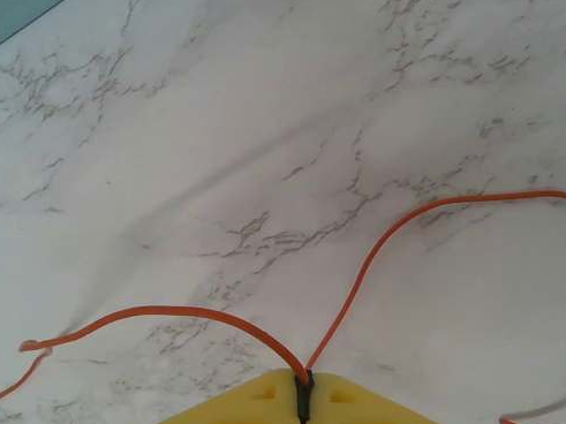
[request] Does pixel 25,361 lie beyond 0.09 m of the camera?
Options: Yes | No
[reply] Yes
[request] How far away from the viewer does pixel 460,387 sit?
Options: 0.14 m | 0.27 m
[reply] 0.14 m
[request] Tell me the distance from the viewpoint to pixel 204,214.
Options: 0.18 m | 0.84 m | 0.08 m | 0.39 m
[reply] 0.18 m
